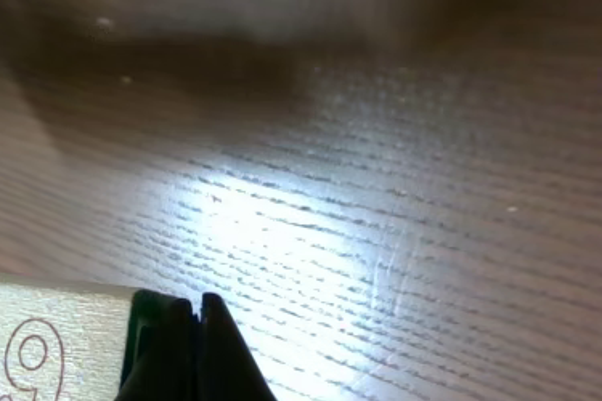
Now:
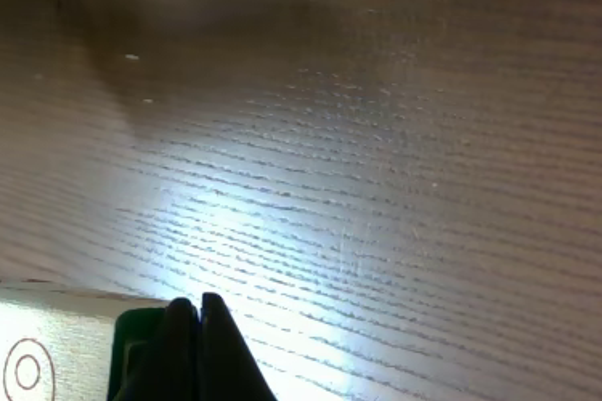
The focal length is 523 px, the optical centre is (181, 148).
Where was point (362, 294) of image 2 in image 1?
[395, 337]
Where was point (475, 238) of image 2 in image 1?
[564, 283]
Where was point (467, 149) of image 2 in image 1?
[567, 165]
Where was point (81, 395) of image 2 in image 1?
moved
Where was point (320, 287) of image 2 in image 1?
[343, 325]
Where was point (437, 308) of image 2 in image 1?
[499, 365]
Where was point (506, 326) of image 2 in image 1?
[595, 397]
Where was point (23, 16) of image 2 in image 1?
out of view
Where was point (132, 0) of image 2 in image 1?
out of view
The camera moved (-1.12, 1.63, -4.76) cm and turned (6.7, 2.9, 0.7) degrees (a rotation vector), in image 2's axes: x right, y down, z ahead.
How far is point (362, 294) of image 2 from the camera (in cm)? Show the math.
Same point in image 1: (395, 337)
Lens distortion: small
Without the rotation = (395, 337) rotated by (-6.7, -2.9, -0.7) degrees = (377, 402)
Parallax in y = 402 - 294 = 108 px
Pixels from centre = 402 - 148 = 254 px
Depth = (focal length * move down - pixels from centre * move ahead) / parallax = (523 * 1.63 - 254 * (-4.76)) / 108 = (852.49 - (-1209.04)) / 108 = 2061.53 / 108 = 19.1 cm
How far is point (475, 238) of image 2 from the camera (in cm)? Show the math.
Same point in image 1: (564, 283)
Lens distortion: small
Without the rotation = (564, 283) rotated by (-6.7, -2.9, -0.7) degrees = (540, 340)
Parallax in y = 340 - 238 = 102 px
Pixels from centre = 340 - 148 = 192 px
Depth = (focal length * move down - pixels from centre * move ahead) / parallax = (523 * 1.63 - 192 * (-4.76)) / 102 = (852.49 - (-913.92)) / 102 = 1766.41 / 102 = 17.3 cm
